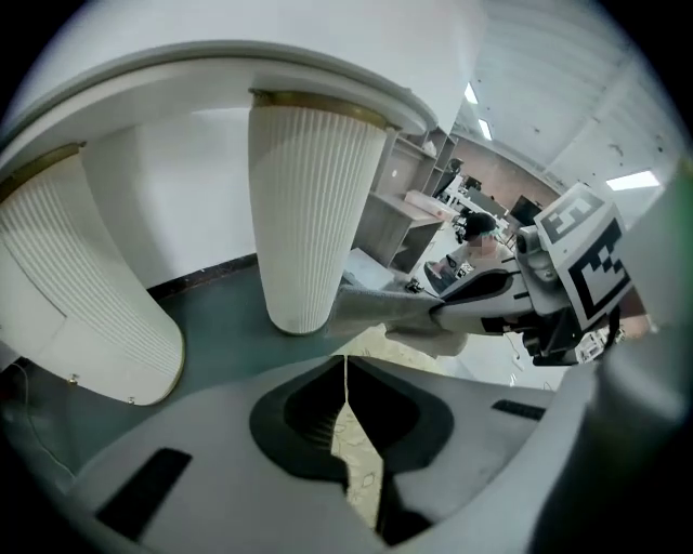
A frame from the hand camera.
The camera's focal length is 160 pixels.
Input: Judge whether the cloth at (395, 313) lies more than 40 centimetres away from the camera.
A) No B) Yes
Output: A
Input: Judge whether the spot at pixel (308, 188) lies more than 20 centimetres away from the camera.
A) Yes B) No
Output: A
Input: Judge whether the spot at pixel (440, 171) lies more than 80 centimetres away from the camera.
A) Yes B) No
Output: A
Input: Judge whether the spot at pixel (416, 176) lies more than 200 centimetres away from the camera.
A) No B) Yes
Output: A
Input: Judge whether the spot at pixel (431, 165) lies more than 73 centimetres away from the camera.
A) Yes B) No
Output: A
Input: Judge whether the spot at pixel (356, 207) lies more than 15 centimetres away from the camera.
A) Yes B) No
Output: A
